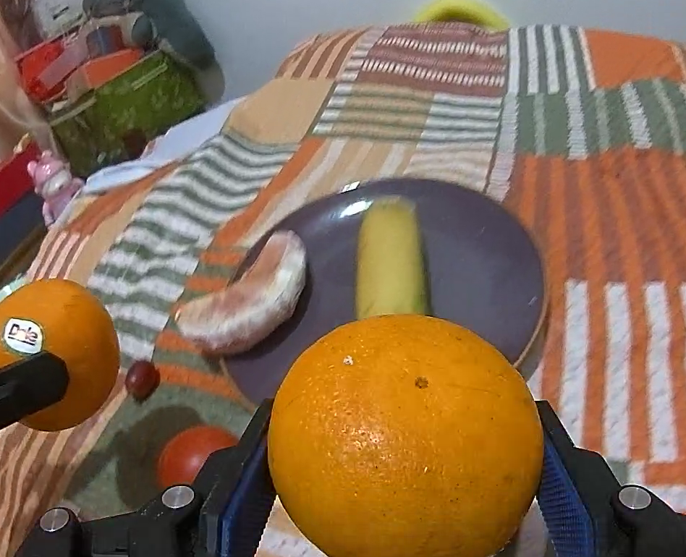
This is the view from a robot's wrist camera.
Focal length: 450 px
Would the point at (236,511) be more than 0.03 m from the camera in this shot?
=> yes
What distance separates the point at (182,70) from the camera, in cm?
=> Its depth is about 149.7 cm.
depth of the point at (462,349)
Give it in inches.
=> I'd estimate 3.7 in.
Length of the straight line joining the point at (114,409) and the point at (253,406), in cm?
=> 11.2 cm
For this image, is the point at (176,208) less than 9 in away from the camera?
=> no
